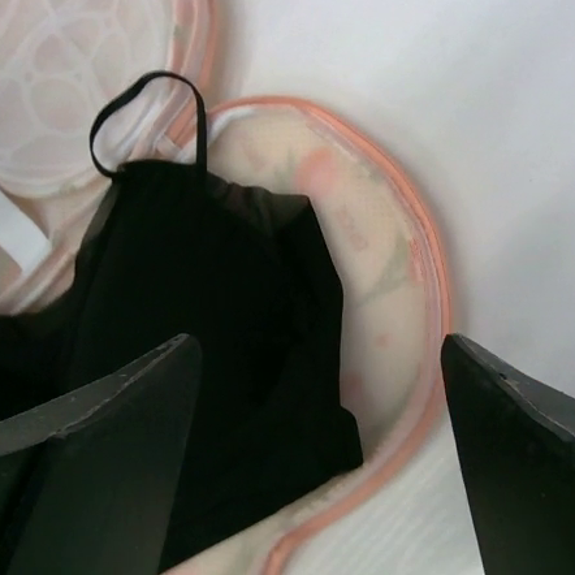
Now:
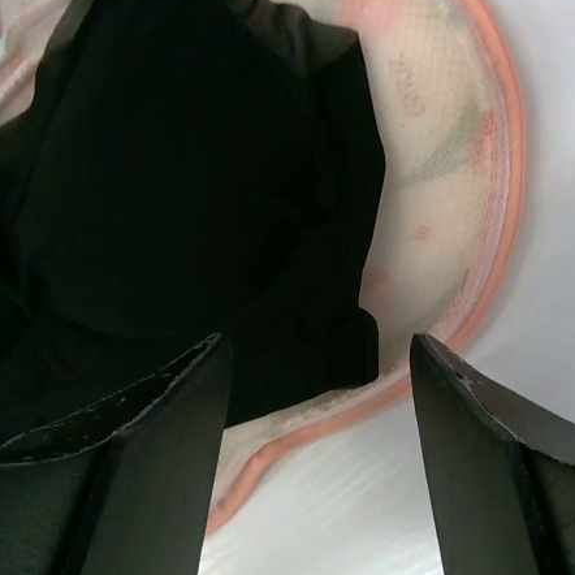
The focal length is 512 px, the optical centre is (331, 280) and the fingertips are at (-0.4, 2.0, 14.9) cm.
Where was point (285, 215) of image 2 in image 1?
[271, 341]
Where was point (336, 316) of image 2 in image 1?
[322, 416]
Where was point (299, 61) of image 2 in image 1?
[266, 225]
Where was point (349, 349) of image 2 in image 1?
[334, 441]
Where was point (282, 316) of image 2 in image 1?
[279, 423]
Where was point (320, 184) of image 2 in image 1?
[295, 313]
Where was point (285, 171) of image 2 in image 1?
[267, 307]
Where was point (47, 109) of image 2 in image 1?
[84, 286]
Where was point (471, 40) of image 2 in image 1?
[390, 191]
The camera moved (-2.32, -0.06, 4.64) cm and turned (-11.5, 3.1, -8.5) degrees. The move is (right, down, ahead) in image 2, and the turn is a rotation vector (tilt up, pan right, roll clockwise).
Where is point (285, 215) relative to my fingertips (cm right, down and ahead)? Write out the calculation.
Same point in image 1: (271, 341)
Lens distortion: small
With the camera's turn undone = (271, 341) rotated by (11.5, -3.1, 8.5) degrees = (242, 227)
Shift in x = 242 − 285 = -43 px
Pixels from centre = 242 − 331 = -89 px
Depth = (focal length × move right − pixels from centre × move ahead) ÷ shift = (512 × (-2.32) − (-89) × 4.64) ÷ (-43) = (-1187.84 − (-412.96)) ÷ (-43) = -774.88 ÷ (-43) = 18.0 cm
Right of the camera = (x − centre x) × depth ÷ focal length = (285 − 331) × 18.0 ÷ 512 = -1.6 cm
Down from the camera = (y − centre y) × depth ÷ focal length = (215 − 280) × 18.0 ÷ 512 = -2.3 cm
Offset = (right, down, depth) − fingertips = (-1.6, -2.3, 18.0) − (-0.4, 2.0, 14.9) = (-1.2, -4.3, 3.1) cm
Would closing now pinch that exact spot? no
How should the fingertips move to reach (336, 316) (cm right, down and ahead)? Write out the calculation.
Same point in image 1: (322, 416)
Lens distortion: small
With the camera's turn undone = (322, 416) rotated by (11.5, -3.1, 8.5) degrees = (283, 306)
Shift in x = 283 − 336 = -53 px
Pixels from centre = 283 − 331 = -48 px
Depth = (focal length × move right − pixels from centre × move ahead) ÷ shift = (512 × (-2.32) − (-48) × 4.64) ÷ (-53) = (-1187.84 − (-222.72)) ÷ (-53) = -965.12 ÷ (-53) = 18.2 cm
Right of the camera = (x − centre x) × depth ÷ focal length = (336 − 331) × 18.2 ÷ 512 = 0.2 cm
Down from the camera = (y − centre y) × depth ÷ focal length = (316 − 280) × 18.2 ÷ 512 = 1.3 cm
Offset = (right, down, depth) − fingertips = (0.2, 1.3, 18.2) − (-0.4, 2.0, 14.9) = (0.6, -0.7, 3.3) cm
Would closing now pinch that exact spot? no
